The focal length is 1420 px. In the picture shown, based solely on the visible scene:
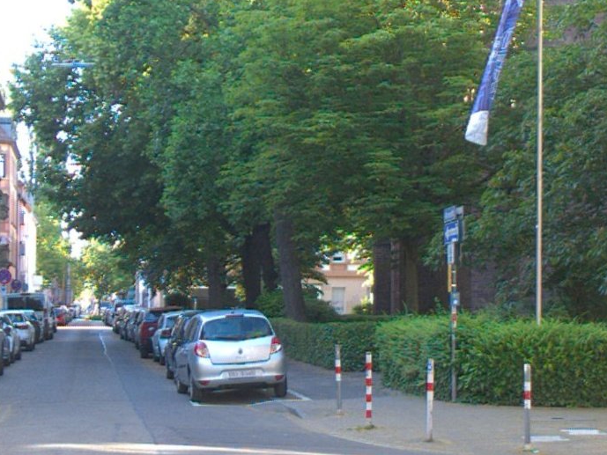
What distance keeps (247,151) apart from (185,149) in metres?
1.73

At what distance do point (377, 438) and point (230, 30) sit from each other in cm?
2430

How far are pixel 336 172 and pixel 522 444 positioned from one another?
15.5 m

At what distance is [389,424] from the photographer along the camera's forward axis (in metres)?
19.2

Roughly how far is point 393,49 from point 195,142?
705 centimetres

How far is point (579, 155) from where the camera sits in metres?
23.6

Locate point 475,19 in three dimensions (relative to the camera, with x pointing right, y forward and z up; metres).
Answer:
(3.81, 32.14, 4.40)

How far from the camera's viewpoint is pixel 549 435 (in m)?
17.6

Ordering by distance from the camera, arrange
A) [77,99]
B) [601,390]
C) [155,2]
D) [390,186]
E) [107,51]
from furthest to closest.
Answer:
[77,99] → [107,51] → [155,2] → [390,186] → [601,390]

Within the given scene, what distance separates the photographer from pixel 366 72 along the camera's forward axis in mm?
31071

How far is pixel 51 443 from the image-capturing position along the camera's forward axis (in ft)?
49.6

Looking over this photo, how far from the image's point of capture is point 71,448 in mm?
14638

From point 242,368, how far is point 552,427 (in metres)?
7.04

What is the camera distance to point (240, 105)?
126 feet

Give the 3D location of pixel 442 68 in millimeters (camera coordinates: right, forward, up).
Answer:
(3183, 32945, 3478)

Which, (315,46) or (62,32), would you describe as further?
(62,32)

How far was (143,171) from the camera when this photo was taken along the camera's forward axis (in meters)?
53.0

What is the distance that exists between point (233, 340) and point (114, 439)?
8.45 m

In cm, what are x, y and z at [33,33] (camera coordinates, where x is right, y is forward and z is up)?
(-1188, 6240, 811)

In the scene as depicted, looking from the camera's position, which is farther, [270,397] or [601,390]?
[270,397]

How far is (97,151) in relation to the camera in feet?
172

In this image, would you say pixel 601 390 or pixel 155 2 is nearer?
pixel 601 390

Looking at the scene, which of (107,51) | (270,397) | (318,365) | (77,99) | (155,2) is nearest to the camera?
(270,397)
